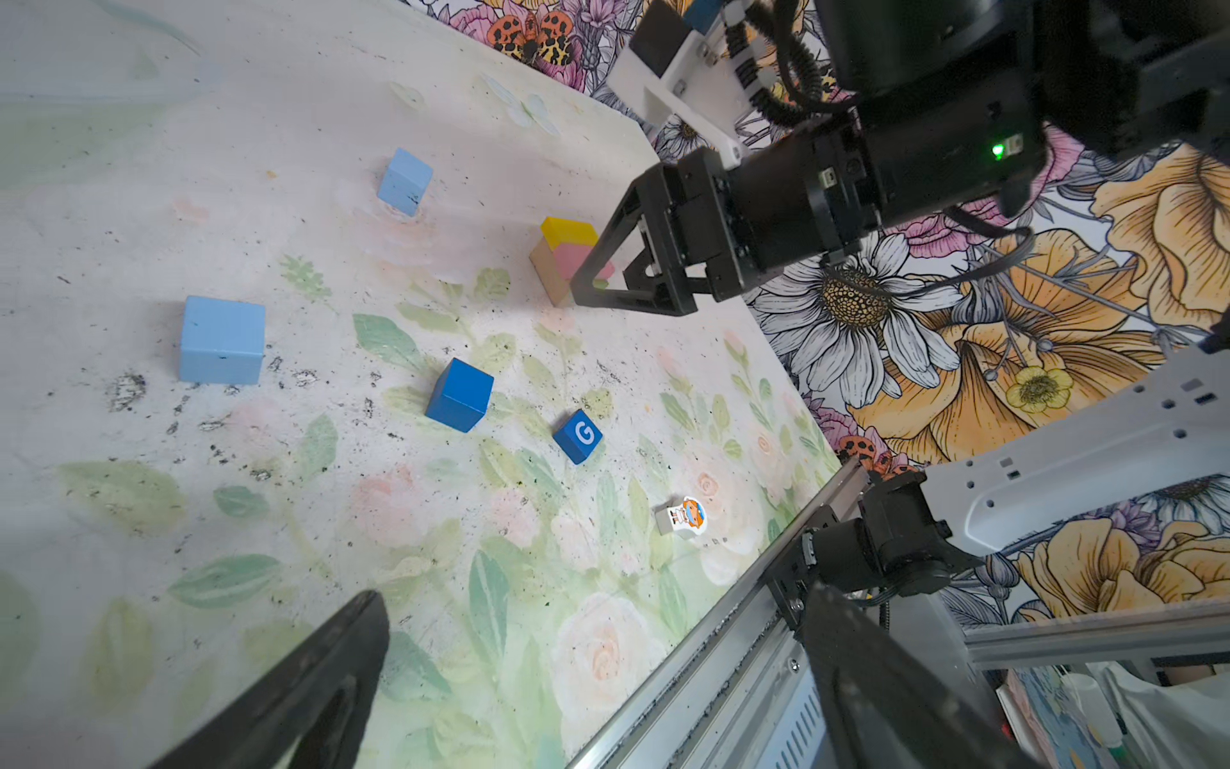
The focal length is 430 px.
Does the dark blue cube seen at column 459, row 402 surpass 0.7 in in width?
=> yes
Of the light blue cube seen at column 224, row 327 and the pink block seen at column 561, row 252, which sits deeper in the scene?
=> the pink block
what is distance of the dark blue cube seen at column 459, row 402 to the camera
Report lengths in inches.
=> 10.7 in
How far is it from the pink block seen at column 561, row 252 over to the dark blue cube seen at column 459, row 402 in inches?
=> 7.4 in
